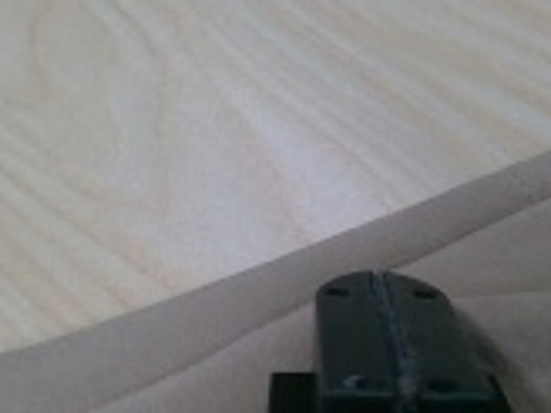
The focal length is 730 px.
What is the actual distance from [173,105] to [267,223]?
0.111ft

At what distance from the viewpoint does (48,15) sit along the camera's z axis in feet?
0.545

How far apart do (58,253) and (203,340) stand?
4.5 centimetres

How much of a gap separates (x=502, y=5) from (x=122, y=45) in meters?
0.080

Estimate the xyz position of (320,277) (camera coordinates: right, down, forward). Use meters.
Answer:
(0.007, 0.011, 0.117)

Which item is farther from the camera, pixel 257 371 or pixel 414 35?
pixel 414 35

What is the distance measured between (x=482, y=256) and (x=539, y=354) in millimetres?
18

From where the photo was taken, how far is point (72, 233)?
136mm

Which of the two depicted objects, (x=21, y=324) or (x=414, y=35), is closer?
(x=21, y=324)

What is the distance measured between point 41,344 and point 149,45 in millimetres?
68

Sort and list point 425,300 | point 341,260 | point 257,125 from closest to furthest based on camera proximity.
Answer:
point 425,300
point 341,260
point 257,125

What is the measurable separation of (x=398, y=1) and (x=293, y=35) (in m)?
0.023

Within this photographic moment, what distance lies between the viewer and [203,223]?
0.134 meters

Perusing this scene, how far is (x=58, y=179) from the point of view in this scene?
143 millimetres

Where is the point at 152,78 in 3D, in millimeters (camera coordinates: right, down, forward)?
(-25, -26, 153)

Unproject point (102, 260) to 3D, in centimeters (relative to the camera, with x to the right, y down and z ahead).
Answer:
(-3.1, 1.0, 13.2)

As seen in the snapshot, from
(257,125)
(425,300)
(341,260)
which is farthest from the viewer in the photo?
(257,125)

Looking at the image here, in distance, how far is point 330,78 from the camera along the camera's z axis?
0.487 feet

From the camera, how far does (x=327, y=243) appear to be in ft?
0.422

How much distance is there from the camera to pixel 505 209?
11.2cm

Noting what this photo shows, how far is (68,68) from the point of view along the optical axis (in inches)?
6.20

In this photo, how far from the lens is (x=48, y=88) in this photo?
0.155 m

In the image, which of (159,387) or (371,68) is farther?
(371,68)
